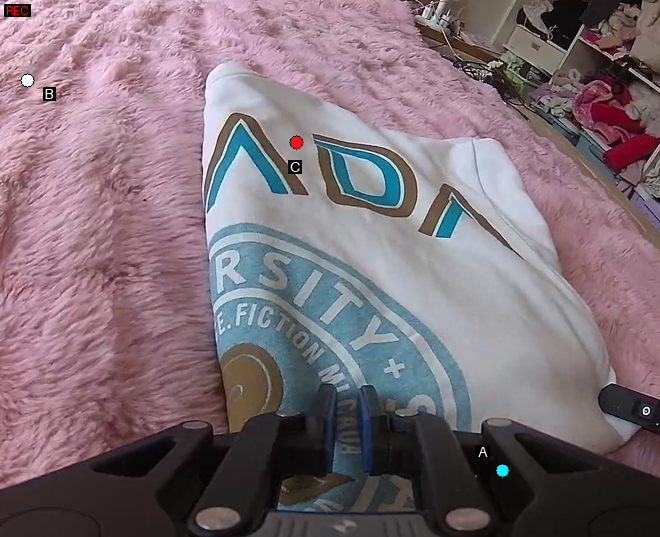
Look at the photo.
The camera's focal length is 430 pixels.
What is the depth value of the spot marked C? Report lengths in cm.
Approximately 27.2 cm
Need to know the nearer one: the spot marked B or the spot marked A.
The spot marked A
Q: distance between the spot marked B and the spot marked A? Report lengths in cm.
Approximately 42.8 cm
